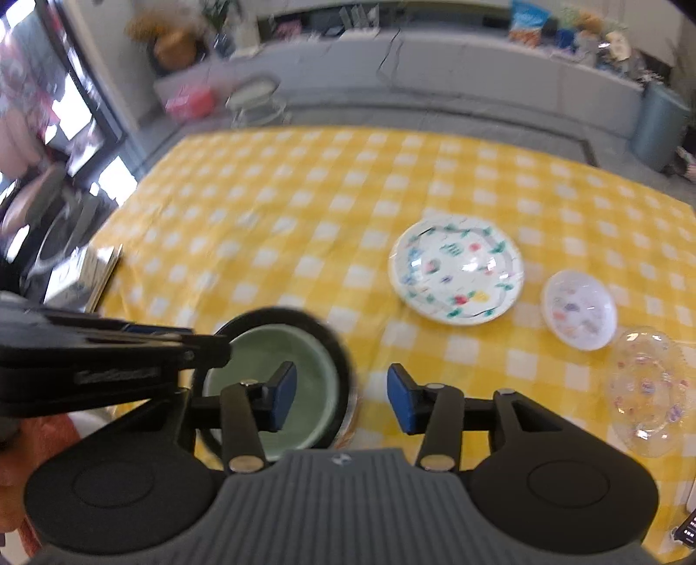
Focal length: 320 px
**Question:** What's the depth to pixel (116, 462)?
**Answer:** Looking through the camera, pixel (116, 462) is about 4.6 centimetres away.

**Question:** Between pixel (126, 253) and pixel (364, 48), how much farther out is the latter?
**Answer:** Pixel (364, 48) is farther from the camera than pixel (126, 253) by 82.4 centimetres.

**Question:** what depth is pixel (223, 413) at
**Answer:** Measured from the camera, pixel (223, 413) is 7.6 centimetres away.

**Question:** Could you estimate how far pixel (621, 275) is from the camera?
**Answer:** Pixel (621, 275) is at a depth of 30.3 centimetres.

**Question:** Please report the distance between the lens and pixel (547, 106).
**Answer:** Pixel (547, 106) lies at roughly 117.8 centimetres from the camera.

